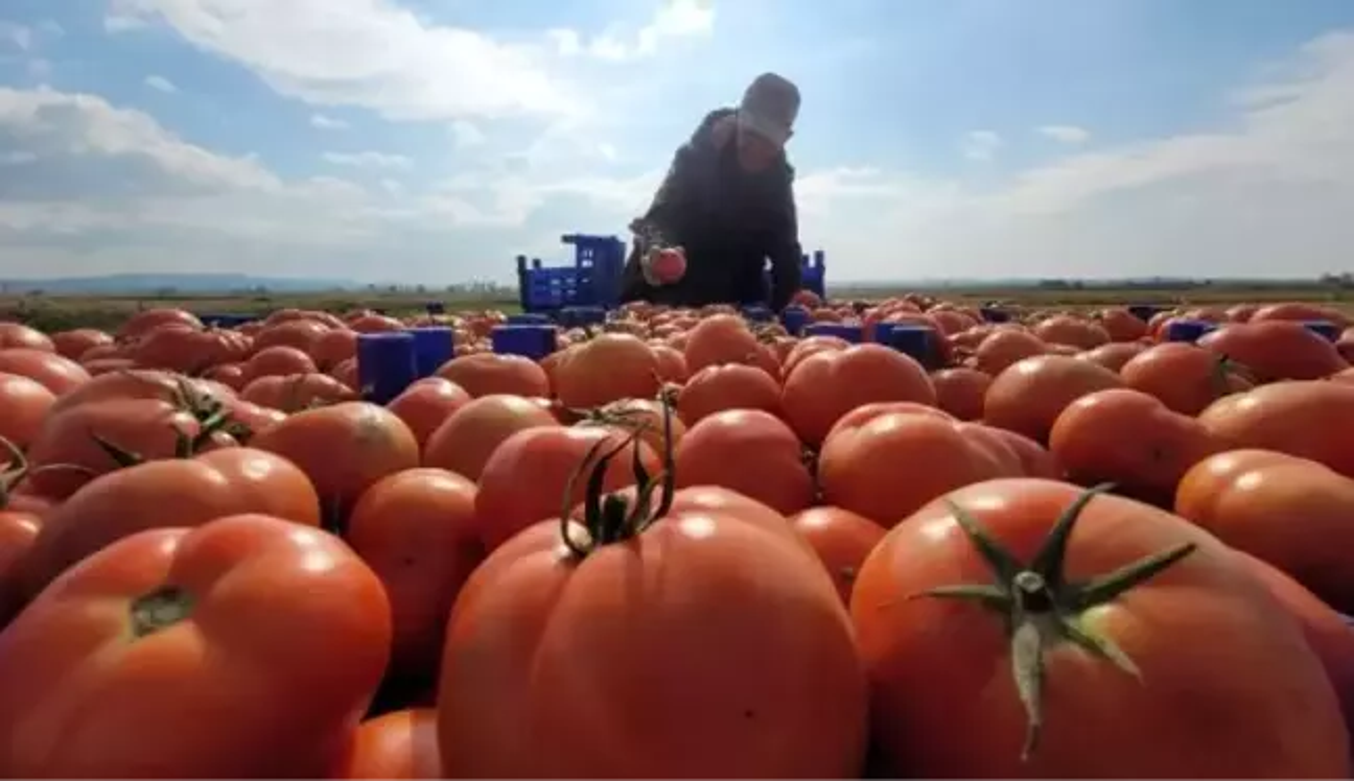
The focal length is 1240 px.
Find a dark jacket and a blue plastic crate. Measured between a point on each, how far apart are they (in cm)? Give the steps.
Dark jacket: pixel (719, 228), depth ≈ 389.4 cm
Blue plastic crate: pixel (575, 276), depth ≈ 388.2 cm
Offset in the image plane ≈ 47.6 cm
Depth offset = 389.4 - 388.2 = 1.2 cm
Total distance = √(offset in the image plane² + depth offset²) = √(47.6² + 1.2²) = 47.6 cm
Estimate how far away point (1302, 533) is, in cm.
132.0
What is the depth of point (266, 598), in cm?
120.7
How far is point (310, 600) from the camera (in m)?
1.210
